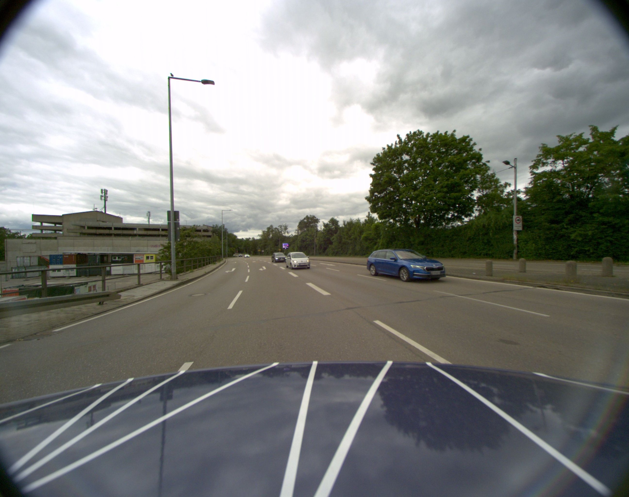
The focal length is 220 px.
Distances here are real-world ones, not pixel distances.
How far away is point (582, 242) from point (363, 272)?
587 inches

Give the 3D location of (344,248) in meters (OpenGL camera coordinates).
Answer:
(6.06, 0.46, -47.19)

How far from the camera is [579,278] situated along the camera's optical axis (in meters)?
8.87

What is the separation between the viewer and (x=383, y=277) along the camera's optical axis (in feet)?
40.4

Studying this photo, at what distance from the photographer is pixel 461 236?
2314 cm

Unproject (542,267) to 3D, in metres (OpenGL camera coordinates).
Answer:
(14.53, -1.08, -14.16)

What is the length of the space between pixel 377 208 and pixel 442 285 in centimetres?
2093

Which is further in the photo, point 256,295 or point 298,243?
point 298,243

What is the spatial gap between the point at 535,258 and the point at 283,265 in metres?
22.6

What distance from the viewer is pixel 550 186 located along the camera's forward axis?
644 inches

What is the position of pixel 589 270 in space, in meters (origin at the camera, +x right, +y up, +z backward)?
(15.12, -1.08, -12.19)

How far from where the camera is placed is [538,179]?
16794 mm

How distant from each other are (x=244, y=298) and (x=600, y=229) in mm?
21769

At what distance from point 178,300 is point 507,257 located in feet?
79.5

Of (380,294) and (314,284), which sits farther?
(314,284)

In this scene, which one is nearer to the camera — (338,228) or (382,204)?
(382,204)

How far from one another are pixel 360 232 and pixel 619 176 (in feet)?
98.6

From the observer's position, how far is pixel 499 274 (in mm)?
11235

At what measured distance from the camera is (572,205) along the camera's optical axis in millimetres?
15525

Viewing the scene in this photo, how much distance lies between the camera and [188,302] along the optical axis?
780 cm

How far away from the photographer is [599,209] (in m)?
14.4

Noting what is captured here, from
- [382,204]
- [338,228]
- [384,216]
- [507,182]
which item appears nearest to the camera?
[507,182]

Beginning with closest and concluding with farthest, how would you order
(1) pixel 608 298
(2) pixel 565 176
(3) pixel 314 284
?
(1) pixel 608 298 < (3) pixel 314 284 < (2) pixel 565 176
